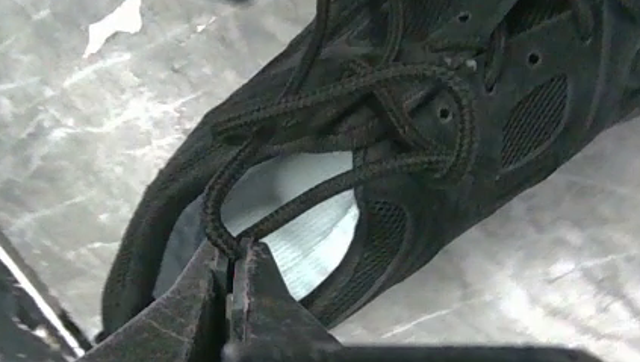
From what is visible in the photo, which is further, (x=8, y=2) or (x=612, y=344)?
(x=8, y=2)

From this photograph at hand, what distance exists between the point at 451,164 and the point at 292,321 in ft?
0.329

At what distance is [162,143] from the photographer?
11.88 inches

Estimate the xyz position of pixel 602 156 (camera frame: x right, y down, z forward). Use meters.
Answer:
(0.107, -0.009, 0.258)

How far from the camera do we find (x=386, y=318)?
285 mm

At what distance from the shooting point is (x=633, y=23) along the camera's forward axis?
0.614 feet

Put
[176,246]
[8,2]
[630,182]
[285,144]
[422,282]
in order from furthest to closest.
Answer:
[8,2] > [422,282] > [630,182] > [176,246] > [285,144]

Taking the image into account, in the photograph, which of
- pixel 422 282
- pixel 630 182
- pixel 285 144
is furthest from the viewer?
pixel 422 282

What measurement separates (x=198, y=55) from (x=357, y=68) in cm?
12.8

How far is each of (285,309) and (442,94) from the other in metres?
0.101

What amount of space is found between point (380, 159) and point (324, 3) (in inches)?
2.16

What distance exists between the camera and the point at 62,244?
322mm

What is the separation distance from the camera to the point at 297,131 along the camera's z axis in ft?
0.608

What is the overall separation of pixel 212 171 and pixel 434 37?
7.5cm

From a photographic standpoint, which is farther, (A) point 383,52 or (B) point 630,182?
(B) point 630,182

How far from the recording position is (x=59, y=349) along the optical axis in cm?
32.9

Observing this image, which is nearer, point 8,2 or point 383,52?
point 383,52

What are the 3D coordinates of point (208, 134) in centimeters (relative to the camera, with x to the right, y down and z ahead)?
(-3.6, -1.5, 20.5)

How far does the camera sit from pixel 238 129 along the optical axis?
0.633ft

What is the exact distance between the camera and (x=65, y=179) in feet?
1.042

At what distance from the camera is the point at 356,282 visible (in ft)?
0.644

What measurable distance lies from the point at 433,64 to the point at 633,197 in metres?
0.122

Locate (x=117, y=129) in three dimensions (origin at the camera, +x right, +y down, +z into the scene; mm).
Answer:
(-98, -25, 307)
